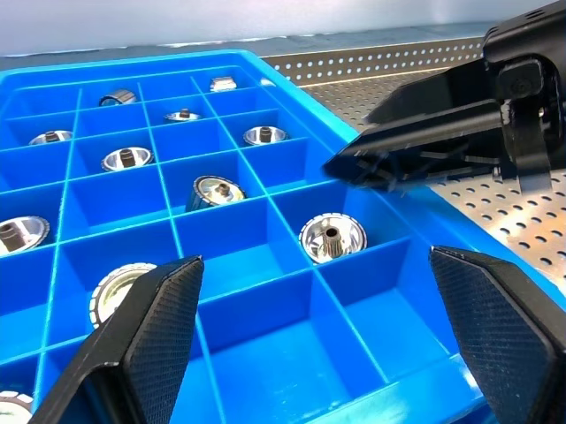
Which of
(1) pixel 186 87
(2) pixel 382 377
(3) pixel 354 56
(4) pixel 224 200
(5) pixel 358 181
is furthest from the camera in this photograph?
(3) pixel 354 56

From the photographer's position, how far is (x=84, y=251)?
163mm

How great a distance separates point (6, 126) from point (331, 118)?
0.776ft

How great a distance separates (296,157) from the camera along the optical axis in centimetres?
24.8

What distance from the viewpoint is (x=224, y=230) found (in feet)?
0.626

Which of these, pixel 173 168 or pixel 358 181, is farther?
pixel 173 168

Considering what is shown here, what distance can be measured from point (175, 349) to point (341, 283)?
9.8 centimetres

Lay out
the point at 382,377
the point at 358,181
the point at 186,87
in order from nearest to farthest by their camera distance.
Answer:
the point at 382,377 < the point at 358,181 < the point at 186,87

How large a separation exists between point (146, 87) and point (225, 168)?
0.162 m

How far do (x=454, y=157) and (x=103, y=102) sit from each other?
0.290m

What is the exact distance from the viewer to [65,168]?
238mm

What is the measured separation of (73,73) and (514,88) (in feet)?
1.088

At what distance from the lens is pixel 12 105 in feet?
0.901

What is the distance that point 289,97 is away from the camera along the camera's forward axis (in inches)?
10.24

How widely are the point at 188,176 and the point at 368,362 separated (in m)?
0.157

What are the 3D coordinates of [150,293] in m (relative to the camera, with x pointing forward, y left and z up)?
(0.074, 0.029, -0.017)

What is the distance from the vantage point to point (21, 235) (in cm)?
17.7

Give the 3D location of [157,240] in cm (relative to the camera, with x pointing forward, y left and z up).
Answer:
(17.6, 6.5, -1.3)

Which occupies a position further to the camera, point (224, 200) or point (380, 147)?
point (224, 200)

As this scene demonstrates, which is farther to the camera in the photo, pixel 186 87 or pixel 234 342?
pixel 186 87

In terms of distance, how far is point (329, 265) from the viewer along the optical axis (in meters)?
0.152

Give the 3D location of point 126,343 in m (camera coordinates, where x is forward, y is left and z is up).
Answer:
(0.062, 0.029, -0.023)

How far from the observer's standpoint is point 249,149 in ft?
0.755
